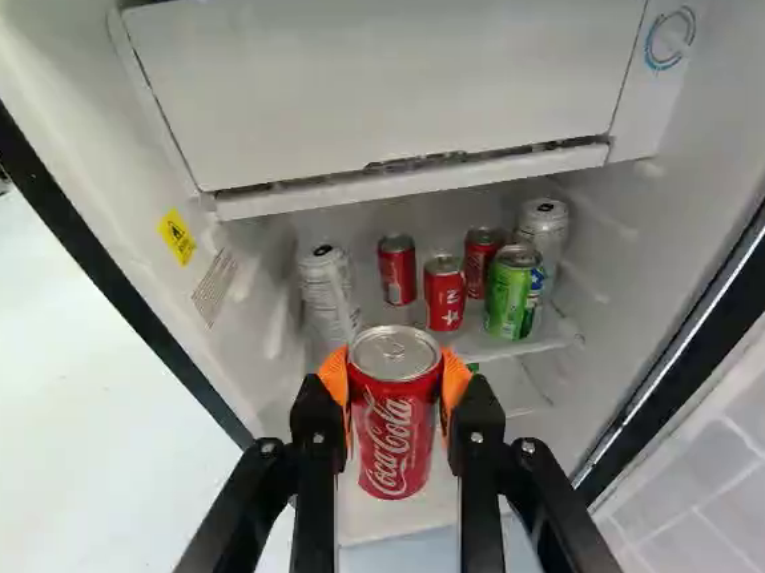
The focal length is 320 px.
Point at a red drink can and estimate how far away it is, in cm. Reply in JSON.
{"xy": [443, 275], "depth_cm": 40.8}
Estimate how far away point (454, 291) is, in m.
0.420
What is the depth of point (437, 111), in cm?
22.6
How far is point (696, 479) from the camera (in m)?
0.261
